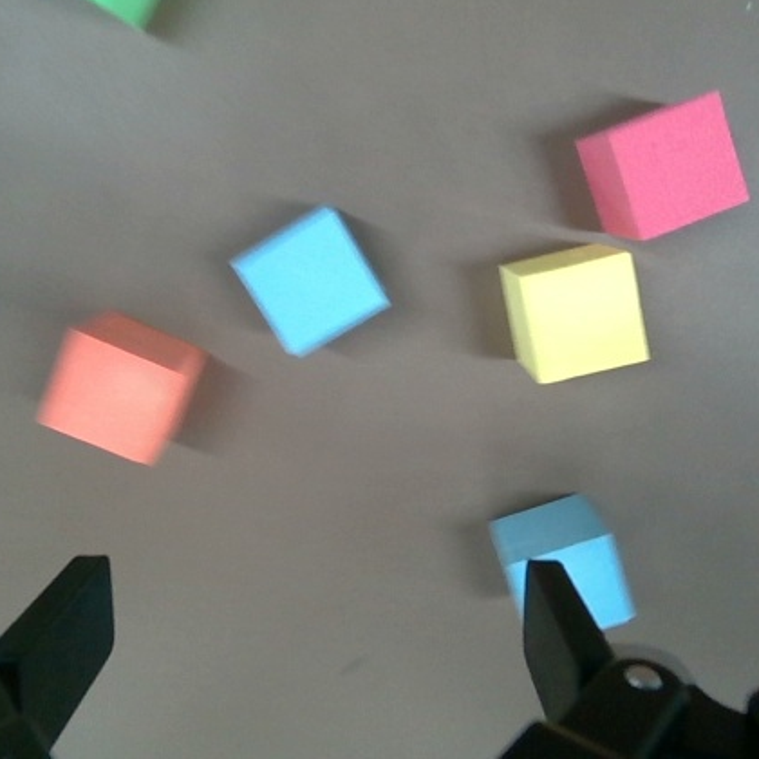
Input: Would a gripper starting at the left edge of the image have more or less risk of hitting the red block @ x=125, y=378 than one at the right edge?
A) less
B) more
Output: B)
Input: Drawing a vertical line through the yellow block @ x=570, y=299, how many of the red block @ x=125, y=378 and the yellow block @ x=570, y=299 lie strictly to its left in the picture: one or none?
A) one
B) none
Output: A)
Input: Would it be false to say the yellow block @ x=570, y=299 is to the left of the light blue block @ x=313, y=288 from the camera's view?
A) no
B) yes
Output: B)
